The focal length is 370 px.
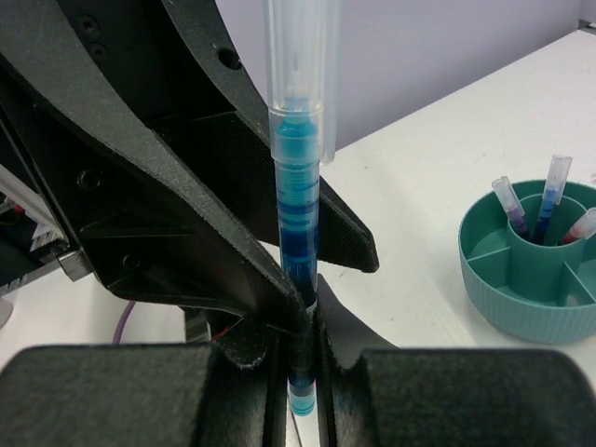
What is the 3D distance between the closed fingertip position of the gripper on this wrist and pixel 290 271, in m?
0.059

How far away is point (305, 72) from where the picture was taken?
0.063m

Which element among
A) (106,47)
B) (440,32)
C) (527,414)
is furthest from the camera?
(440,32)

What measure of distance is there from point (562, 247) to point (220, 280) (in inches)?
12.05

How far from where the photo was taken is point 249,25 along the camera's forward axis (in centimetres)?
55.1

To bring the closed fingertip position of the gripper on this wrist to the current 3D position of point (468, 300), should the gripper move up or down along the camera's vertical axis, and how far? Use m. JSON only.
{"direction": "down", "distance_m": 0.064}

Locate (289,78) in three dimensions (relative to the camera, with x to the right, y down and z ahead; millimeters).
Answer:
(-3, -26, 63)

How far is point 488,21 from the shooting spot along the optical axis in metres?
0.653

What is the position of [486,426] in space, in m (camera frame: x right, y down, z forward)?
(0.015, 0.016, 0.029)

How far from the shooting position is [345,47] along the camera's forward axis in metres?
0.613

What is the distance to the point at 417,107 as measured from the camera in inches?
28.64

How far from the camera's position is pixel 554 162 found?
312 millimetres

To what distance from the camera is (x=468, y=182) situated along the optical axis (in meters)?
0.527

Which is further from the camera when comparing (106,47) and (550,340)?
(550,340)

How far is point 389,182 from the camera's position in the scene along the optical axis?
582 mm

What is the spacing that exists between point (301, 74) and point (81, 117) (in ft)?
0.176

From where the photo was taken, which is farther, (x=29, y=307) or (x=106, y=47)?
(x=29, y=307)

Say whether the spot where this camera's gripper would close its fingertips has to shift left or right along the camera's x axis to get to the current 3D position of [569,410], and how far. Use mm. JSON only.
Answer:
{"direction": "right", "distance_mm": 23}

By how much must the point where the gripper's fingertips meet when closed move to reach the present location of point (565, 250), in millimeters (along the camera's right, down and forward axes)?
(216, -1, 149)

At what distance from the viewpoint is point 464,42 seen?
0.665 m

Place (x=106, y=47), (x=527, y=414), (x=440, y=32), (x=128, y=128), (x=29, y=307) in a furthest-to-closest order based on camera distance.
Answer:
(x=29, y=307), (x=440, y=32), (x=106, y=47), (x=128, y=128), (x=527, y=414)

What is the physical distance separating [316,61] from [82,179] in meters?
0.078

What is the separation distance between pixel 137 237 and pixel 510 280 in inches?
14.58

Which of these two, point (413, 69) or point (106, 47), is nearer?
point (106, 47)

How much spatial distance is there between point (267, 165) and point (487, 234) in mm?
385

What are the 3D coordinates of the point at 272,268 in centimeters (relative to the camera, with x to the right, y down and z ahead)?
(-0.8, 0.9, 8.7)
